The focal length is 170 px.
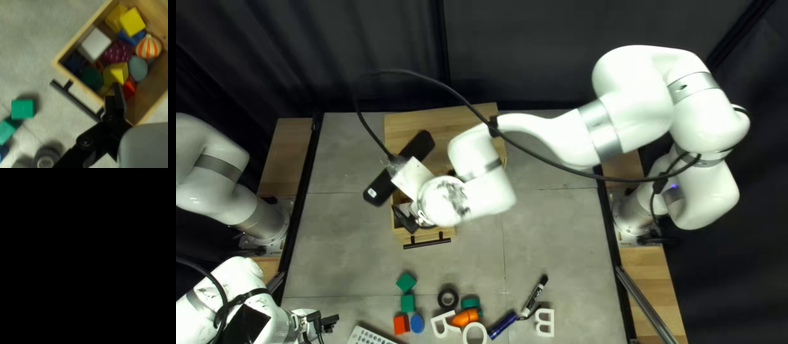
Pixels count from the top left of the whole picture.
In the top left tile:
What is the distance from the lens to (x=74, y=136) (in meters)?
0.38

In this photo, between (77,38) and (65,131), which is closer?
(77,38)

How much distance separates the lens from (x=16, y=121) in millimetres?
361

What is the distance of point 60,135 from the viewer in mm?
374

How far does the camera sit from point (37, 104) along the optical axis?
367mm

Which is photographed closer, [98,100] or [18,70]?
[98,100]

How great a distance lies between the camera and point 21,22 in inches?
13.98

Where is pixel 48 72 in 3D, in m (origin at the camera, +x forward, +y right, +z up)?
(0.364, -0.075, 0.025)

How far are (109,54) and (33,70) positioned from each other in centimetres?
16.5

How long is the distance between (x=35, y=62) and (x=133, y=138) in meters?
0.32

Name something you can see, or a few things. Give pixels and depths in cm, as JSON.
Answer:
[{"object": "striped ball", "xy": [148, 48], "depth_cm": 31.9}, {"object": "drawer", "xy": [154, 84], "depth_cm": 27.6}, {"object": "white block", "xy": [95, 44], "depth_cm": 29.7}]

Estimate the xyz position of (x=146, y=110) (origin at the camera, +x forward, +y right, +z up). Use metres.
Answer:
(0.238, 0.092, -0.038)

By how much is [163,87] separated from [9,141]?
1.064ft

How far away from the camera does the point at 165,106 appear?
1.289 feet

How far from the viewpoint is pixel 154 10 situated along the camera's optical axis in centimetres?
26.8

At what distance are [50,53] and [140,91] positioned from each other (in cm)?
20.1

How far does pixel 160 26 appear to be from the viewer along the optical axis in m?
0.29

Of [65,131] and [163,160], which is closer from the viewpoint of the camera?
[163,160]
